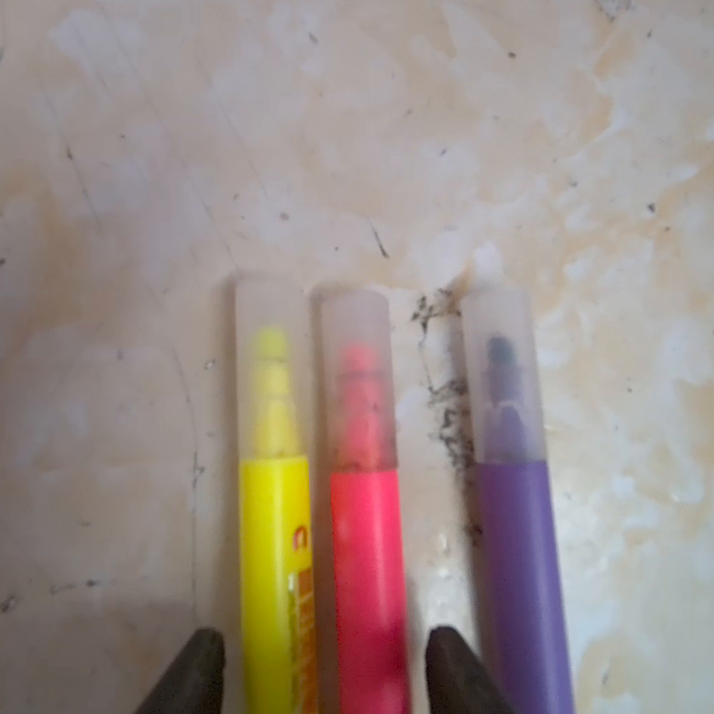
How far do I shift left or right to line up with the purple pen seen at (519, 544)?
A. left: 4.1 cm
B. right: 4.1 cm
B

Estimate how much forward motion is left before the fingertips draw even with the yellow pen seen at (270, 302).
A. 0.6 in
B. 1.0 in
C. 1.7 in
C

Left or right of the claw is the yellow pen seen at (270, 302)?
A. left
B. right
A

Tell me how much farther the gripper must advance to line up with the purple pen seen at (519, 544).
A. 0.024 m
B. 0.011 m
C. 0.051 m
B

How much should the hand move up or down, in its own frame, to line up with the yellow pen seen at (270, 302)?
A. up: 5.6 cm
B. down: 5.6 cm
A

